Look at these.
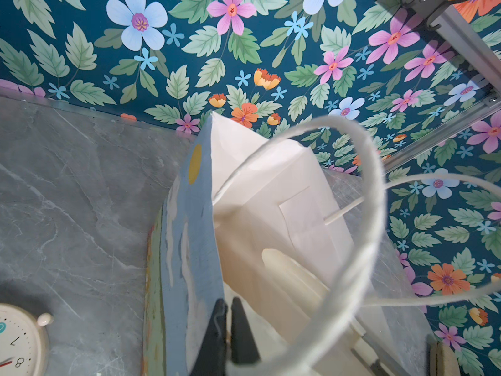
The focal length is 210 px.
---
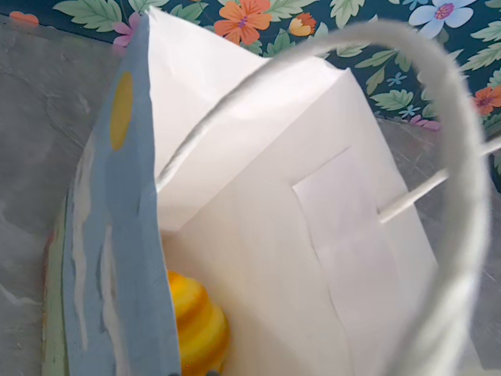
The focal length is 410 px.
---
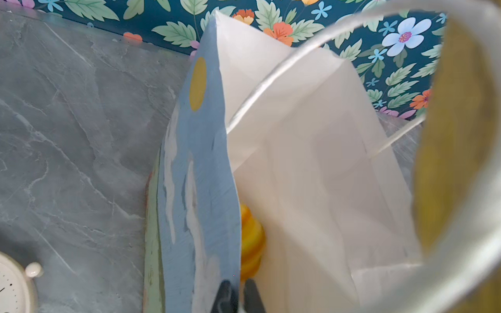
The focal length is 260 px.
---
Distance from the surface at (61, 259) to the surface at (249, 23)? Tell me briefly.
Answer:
Around 17.1 inches, point to point.
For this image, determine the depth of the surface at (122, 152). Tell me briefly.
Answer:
It's roughly 14.0 inches from the lens.
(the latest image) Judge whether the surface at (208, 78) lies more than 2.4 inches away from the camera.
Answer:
yes
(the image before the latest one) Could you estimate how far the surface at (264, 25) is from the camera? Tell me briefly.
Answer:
Roughly 20.9 inches from the viewpoint.
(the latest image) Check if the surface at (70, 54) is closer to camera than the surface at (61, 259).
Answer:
no
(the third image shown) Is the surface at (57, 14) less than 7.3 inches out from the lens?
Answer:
no
